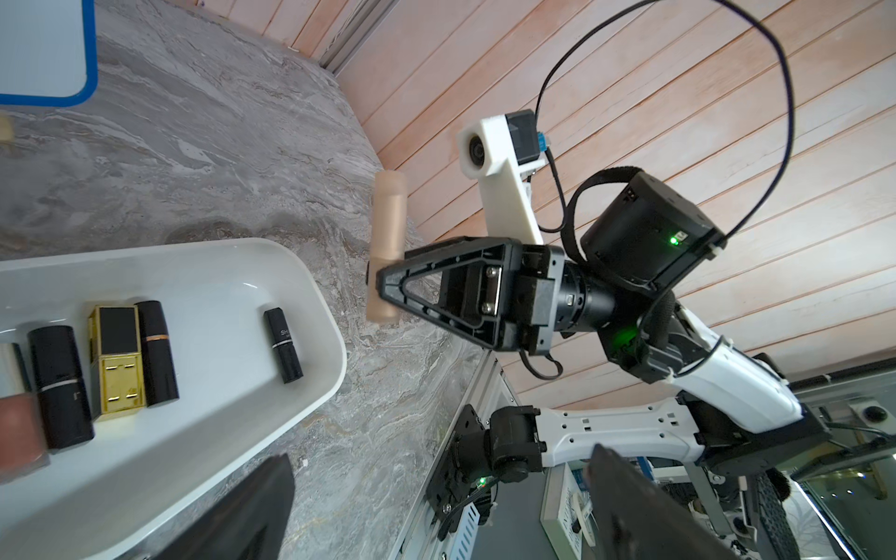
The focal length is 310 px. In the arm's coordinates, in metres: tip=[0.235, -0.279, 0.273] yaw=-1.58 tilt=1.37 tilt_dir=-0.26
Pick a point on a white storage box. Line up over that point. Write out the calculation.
White storage box: pixel (113, 486)
Where the gripper would land: (149, 549)
Gap right in the picture ~ -0.038 m
Gap up in the picture ~ 0.029 m
Picture right, in the arm's axes = (cos(yaw), sin(yaw)) = (cos(-1.58), sin(-1.58)) = (-0.009, -1.000)
Picture up, in the arm's axes = (-sin(yaw), cos(yaw)) = (1.000, -0.009)
Move = gap right * picture right + gap up * picture up = -0.038 * (-0.009, -1.000) + 0.029 * (1.000, -0.009) = (0.029, 0.038) m
Target = tip + move = (0.235, -0.279) + (0.029, 0.038) = (0.264, -0.241) m
Distance to move = sqrt(0.029**2 + 0.038**2) = 0.048 m
Lined up before moving (within 0.02 m)? 0.048 >= 0.02, so no
